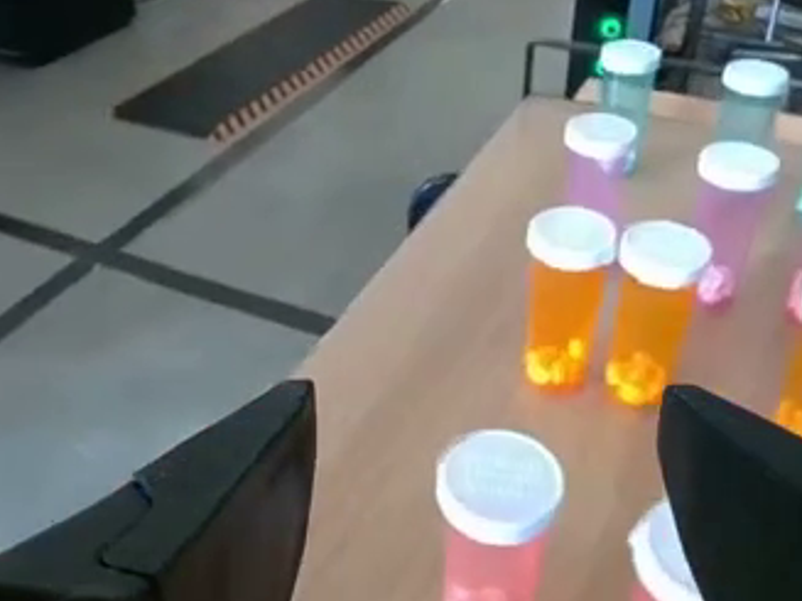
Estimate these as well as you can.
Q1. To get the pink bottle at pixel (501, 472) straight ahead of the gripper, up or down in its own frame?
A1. down

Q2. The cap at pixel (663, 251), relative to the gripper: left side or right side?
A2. right

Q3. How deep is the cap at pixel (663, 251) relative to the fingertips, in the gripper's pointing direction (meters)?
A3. 0.129

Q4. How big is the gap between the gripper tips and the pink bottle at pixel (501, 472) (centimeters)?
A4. 6.3

